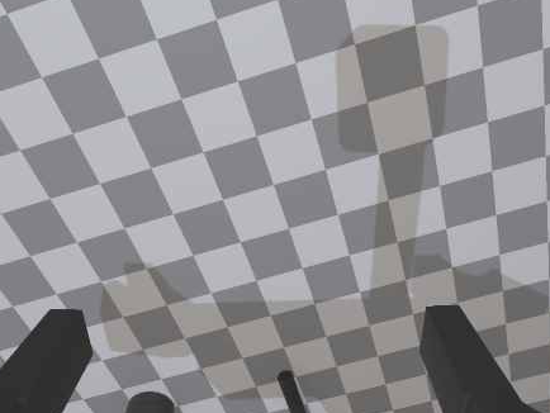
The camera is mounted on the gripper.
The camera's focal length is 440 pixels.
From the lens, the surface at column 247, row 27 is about 13.4 cm away.
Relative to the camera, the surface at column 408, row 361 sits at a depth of 20.4 cm.
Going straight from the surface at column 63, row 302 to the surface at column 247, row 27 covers 13.0 cm.
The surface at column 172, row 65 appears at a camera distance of 13.8 cm.
